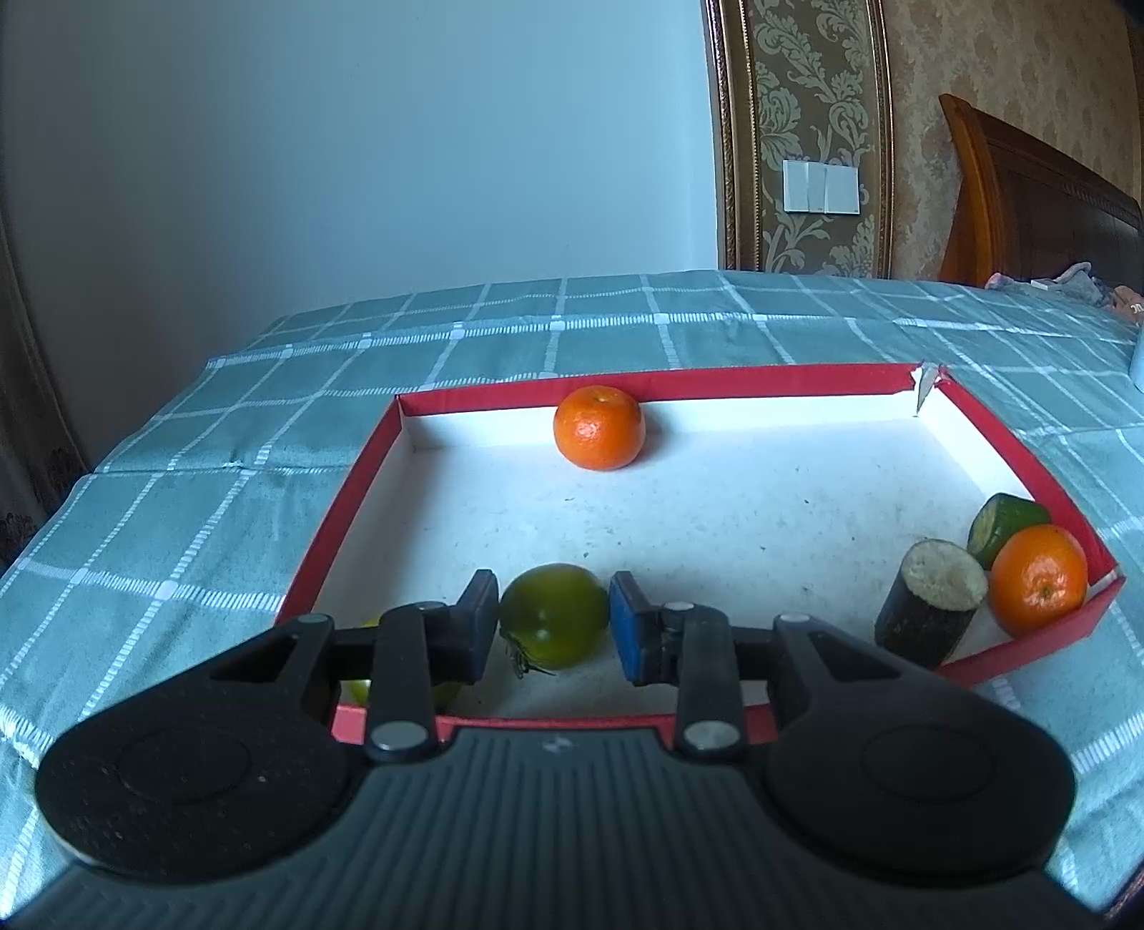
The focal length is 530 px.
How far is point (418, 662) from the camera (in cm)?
7.9
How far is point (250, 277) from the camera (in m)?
0.71
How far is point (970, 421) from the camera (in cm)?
23.0
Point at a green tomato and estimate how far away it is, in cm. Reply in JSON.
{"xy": [553, 614], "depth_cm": 14.5}
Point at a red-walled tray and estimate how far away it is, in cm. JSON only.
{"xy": [358, 493], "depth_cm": 22.3}
